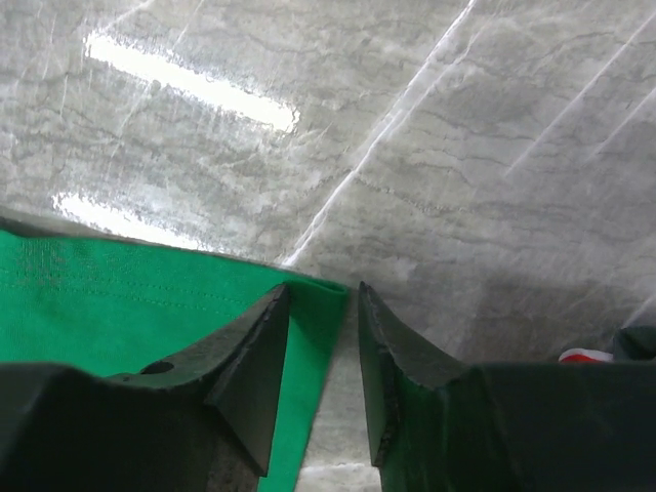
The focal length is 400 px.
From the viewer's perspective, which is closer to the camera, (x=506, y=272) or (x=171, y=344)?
(x=506, y=272)

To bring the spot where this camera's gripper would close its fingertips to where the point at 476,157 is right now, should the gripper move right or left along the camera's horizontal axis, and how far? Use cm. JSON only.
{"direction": "right", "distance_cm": 5.2}

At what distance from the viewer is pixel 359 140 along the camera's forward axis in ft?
0.449

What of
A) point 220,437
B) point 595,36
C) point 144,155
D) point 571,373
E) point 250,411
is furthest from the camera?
point 144,155

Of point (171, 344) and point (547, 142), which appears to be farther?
point (171, 344)

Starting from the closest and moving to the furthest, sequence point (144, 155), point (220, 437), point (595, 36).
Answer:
point (220, 437)
point (595, 36)
point (144, 155)

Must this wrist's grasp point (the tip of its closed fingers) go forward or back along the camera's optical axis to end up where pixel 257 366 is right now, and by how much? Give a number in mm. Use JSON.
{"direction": "back", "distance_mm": 54}

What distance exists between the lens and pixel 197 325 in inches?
6.36

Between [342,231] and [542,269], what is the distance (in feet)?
0.235

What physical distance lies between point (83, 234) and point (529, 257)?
16.9 cm

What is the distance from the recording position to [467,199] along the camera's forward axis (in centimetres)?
13.8

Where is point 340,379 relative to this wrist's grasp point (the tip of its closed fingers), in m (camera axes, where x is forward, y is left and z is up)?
(0.012, -0.007, -0.036)

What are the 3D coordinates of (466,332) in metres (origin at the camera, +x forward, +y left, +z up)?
(0.150, -0.049, -0.033)

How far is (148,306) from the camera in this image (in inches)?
6.37

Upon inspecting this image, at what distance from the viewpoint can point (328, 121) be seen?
13.6 cm

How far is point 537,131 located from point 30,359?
0.729 feet

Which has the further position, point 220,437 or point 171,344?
point 171,344

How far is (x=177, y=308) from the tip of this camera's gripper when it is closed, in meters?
0.059

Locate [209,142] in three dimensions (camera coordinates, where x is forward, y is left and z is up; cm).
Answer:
(14.3, 4.5, 3.6)

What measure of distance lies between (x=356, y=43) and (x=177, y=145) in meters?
0.071

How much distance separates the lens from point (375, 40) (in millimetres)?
128

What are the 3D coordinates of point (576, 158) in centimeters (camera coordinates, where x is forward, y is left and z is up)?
(13.1, -7.9, 2.8)

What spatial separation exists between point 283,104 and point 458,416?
12.1cm

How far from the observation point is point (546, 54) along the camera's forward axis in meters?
0.124

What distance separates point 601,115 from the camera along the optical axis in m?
0.127

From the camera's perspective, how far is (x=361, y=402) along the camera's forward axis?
163 mm

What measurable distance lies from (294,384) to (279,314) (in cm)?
5.0
